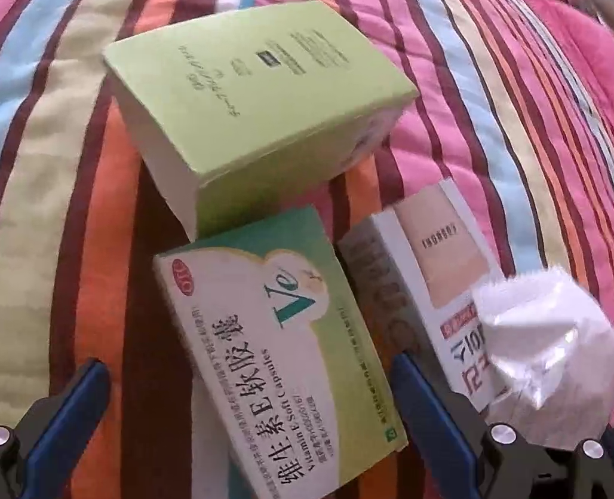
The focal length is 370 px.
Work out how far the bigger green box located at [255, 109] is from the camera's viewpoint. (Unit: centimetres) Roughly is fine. 9 centimetres from the camera.
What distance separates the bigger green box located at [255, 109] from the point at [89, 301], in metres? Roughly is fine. They're about 0.08 metres apart.
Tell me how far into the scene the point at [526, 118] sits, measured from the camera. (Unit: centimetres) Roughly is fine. I'd estimate 24 centimetres.
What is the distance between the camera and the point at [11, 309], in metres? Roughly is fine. I'd say 0.09 metres.
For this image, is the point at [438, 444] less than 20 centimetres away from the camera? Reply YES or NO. YES.
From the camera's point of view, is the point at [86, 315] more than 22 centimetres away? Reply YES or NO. NO.
